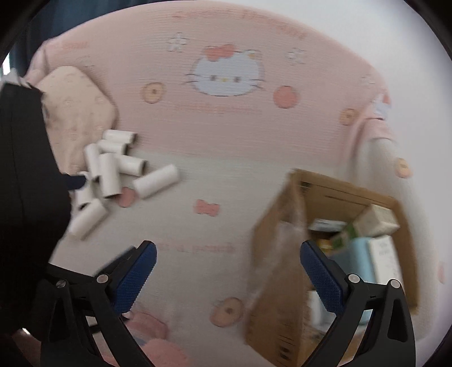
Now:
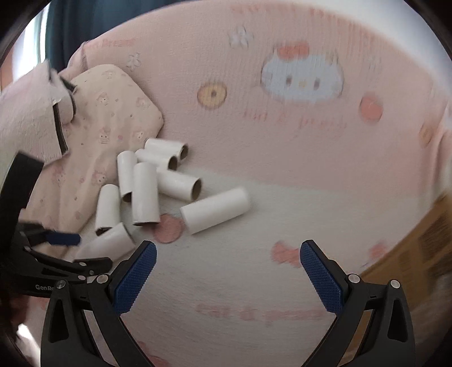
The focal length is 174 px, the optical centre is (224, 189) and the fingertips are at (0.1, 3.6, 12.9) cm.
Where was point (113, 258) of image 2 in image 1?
[93, 223]
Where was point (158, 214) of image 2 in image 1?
[119, 188]
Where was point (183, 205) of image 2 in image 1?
[134, 179]
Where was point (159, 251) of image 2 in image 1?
[122, 212]
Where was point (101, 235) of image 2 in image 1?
[84, 209]
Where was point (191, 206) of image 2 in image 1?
[140, 179]
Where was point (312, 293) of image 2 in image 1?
[224, 234]
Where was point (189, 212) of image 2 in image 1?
[139, 184]
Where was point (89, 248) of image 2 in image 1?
[78, 220]
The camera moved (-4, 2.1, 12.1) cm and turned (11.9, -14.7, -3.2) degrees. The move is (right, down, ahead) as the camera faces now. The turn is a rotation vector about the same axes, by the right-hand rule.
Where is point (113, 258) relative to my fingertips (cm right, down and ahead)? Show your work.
In image 1: (93, 223)
Lens distortion: too large to triangulate
Estimated depth ≈ 20.9 cm
Right of the camera ≈ -17.0 cm
Down from the camera ≈ 10.6 cm
From the fingertips = (right, down, depth) − fingertips = (-17.0, 10.6, 20.9) − (0.1, 3.6, 12.9) = (-17.1, 7.0, 8.0) cm
Between the fingers? no
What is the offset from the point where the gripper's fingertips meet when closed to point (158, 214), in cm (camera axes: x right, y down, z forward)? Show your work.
In image 1: (119, 188)
Lens distortion: too large to triangulate
Estimated depth ≈ 25.3 cm
Right of the camera ≈ -10.2 cm
Down from the camera ≈ 3.8 cm
From the fingertips = (right, down, depth) − fingertips = (-10.2, 3.8, 25.3) − (0.1, 3.6, 12.9) = (-10.3, 0.2, 12.4) cm
Between the fingers? no
